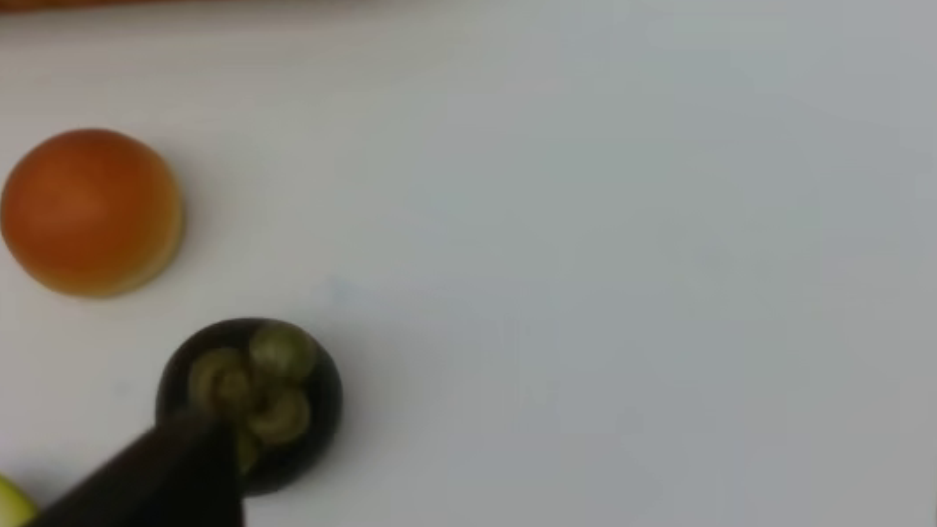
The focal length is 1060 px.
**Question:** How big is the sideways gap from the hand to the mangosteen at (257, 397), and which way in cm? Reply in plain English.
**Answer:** Best guess: 10.5 cm left.

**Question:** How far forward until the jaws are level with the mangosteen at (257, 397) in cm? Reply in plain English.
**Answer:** 20.6 cm.

